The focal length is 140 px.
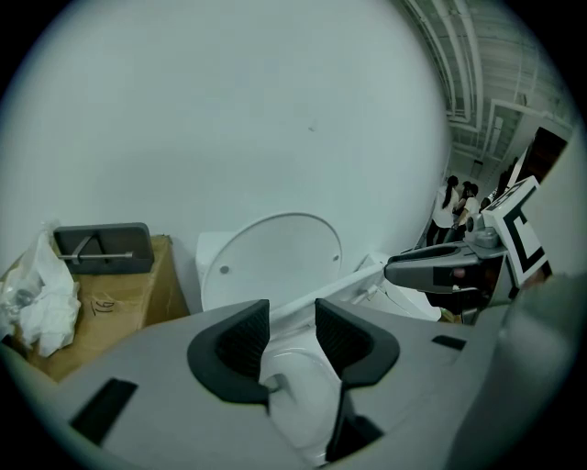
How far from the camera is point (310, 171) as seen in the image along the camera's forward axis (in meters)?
0.469

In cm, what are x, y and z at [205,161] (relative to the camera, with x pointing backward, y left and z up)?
(-30.7, 22.8, 19.4)

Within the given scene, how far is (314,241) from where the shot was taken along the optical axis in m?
0.311

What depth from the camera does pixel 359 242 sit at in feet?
2.834

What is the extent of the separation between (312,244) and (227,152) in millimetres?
330

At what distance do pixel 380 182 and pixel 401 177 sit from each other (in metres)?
0.310

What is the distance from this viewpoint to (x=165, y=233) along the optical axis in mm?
329

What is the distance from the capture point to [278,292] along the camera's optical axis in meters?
0.315

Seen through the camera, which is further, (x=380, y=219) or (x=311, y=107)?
(x=380, y=219)

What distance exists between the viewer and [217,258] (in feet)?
0.703

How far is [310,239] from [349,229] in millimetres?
526

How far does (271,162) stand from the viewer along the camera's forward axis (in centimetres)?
39.4

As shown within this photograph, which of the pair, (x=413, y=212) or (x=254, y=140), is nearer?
(x=254, y=140)

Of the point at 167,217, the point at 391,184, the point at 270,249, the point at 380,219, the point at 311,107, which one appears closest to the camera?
the point at 270,249

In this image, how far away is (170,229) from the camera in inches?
13.05

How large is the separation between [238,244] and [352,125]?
2.030ft

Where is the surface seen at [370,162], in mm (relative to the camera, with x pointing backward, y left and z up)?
(-591, -385, 356)

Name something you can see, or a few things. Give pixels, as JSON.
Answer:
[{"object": "toilet seat", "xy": [350, 282]}]
